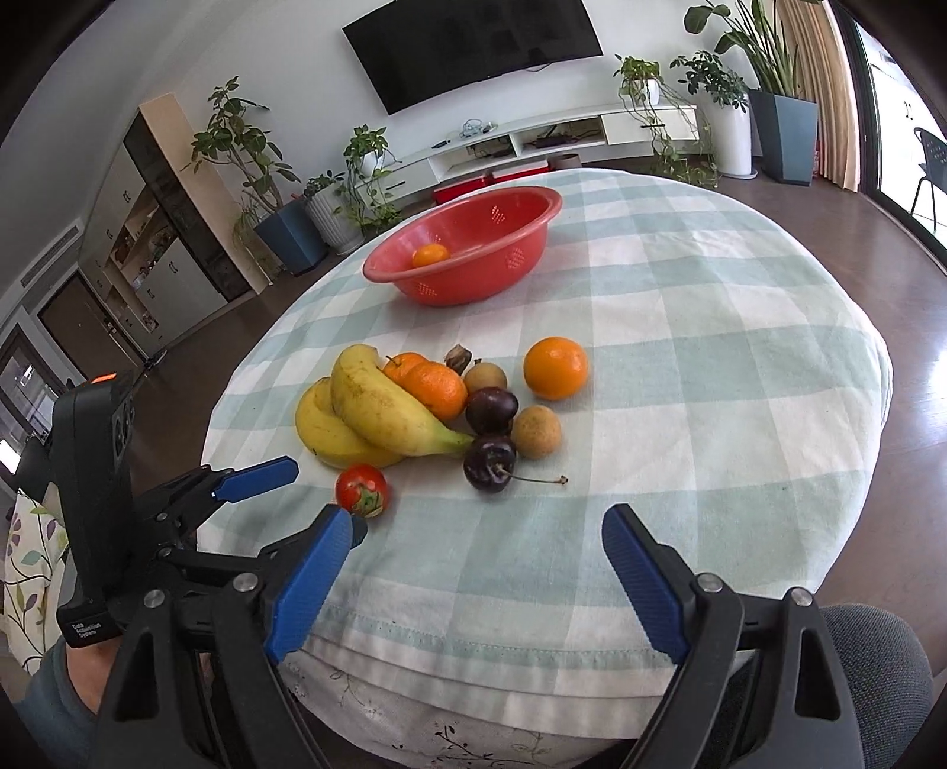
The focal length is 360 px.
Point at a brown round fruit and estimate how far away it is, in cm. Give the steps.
Location: (537, 430)
Edge pixels: (525, 409), (547, 455)
Span in pixels = √((547 − 525)² + (455 − 409)²) = 51 px
Real span ≈ 2.6 cm
Depth = focal length × real span / span in pixels = 360 × 2.6 / 51 = 18.4 cm
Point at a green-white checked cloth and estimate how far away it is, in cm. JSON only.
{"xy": [731, 409], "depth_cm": 16.1}
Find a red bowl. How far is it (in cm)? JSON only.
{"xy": [495, 220], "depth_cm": 36.6}
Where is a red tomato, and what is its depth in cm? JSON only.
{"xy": [360, 487], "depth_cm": 18.9}
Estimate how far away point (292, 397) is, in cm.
32.3
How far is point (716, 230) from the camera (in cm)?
26.6
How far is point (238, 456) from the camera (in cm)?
29.9
